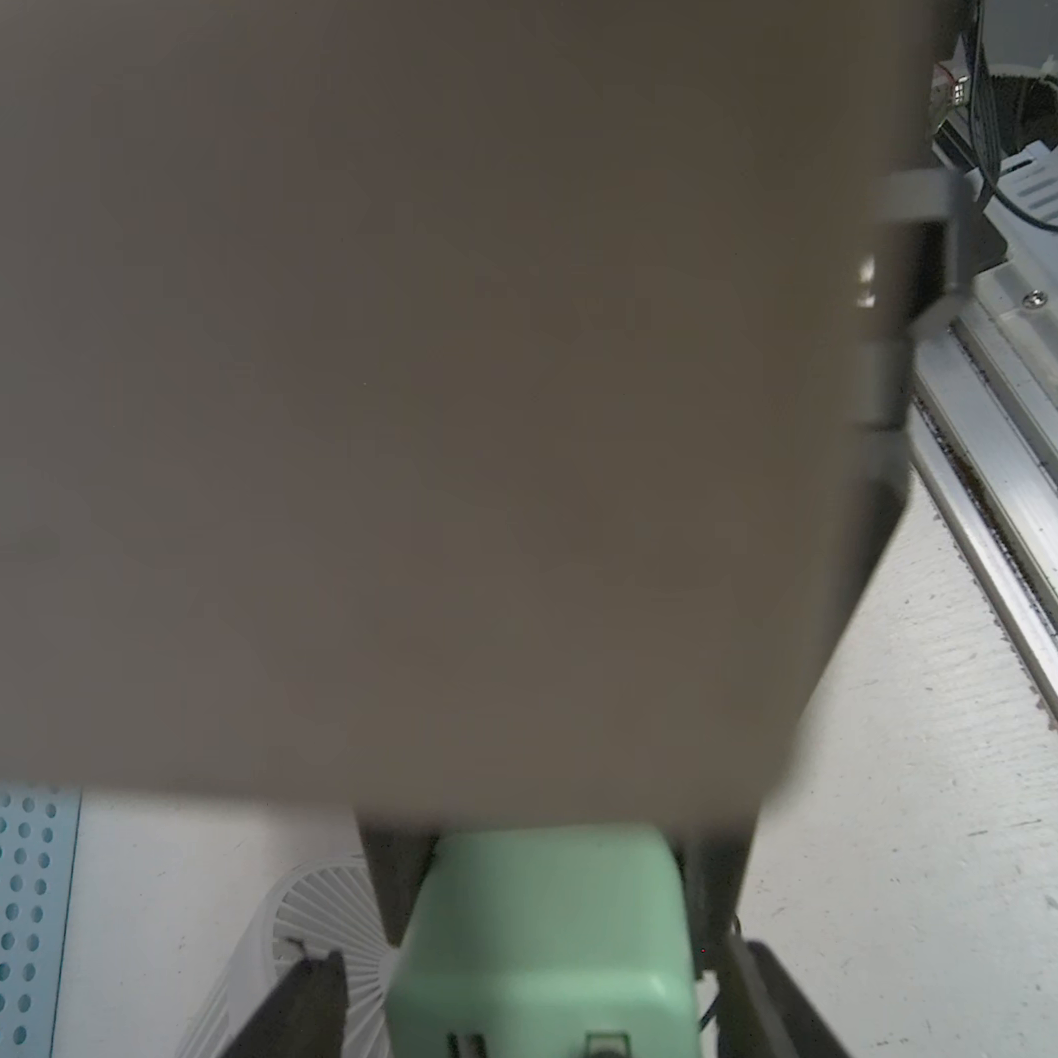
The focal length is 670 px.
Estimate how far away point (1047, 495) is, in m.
0.28
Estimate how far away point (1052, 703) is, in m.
0.26
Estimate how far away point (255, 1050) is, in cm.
7.0
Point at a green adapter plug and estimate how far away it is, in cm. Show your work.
Location: (541, 973)
Edge pixels: (387, 997), (692, 983)
Apparent size = sqrt((692 - 387)**2 + (997 - 983)**2) = 305 px
Physical size ~ 3.7 cm
Depth = focal length * physical size / apparent size = 670 * 3.7 / 305 = 8.1 cm
